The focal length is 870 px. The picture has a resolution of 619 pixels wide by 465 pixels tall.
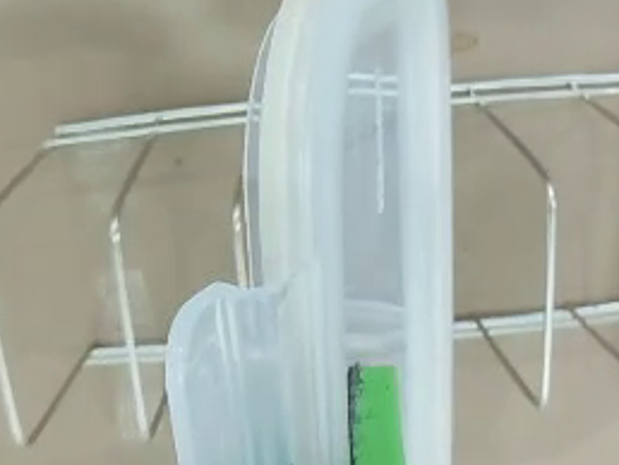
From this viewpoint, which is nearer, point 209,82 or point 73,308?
point 209,82

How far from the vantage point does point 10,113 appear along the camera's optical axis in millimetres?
304

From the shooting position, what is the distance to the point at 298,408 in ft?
0.383

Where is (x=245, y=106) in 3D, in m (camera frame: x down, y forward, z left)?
(-0.044, 0.301, 0.022)

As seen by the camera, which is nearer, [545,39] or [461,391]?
[545,39]

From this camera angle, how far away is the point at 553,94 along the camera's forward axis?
304mm

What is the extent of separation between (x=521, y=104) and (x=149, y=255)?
147 mm

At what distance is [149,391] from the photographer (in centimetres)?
33.8

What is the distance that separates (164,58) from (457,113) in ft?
0.346

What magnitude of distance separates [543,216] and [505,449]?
10.1cm

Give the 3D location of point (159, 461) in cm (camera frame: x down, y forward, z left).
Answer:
(9.4, 34.8, 6.2)

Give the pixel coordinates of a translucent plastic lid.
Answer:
(356, 164)

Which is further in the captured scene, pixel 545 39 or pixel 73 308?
pixel 73 308

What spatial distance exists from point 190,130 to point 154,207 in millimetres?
32

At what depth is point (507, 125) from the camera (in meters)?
0.309

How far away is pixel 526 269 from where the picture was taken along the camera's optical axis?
326 millimetres

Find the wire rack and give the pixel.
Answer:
[584, 82]

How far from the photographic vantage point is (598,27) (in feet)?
0.978

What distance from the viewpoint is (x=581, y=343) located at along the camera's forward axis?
0.335 m
